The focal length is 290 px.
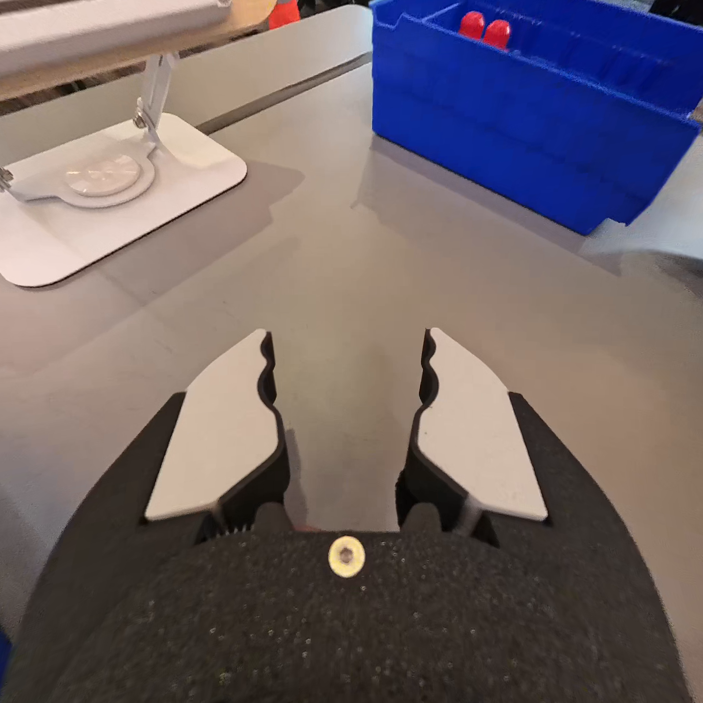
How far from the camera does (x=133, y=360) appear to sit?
20.7 centimetres

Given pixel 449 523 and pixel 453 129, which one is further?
pixel 453 129

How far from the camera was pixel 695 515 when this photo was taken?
180 mm

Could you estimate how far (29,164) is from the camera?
287 mm

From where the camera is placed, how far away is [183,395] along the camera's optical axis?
88 mm

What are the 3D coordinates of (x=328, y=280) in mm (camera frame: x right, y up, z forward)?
(-20, 60, 249)

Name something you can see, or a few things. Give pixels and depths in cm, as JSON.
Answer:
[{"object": "bin", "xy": [532, 125], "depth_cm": 25.1}, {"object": "grey table", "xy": [334, 266], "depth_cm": 25.7}]

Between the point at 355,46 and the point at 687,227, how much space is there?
0.52 metres

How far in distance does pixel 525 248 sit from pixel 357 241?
160mm

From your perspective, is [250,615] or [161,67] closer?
[250,615]

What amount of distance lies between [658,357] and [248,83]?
1.807 ft

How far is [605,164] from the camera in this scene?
24.1 cm

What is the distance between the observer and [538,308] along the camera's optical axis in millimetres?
248

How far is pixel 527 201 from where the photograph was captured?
300mm

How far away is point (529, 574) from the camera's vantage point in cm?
4.7

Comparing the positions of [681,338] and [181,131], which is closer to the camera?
[681,338]

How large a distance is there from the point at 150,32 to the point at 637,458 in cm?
39.7

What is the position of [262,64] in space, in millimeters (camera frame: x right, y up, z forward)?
(-127, 411, 423)
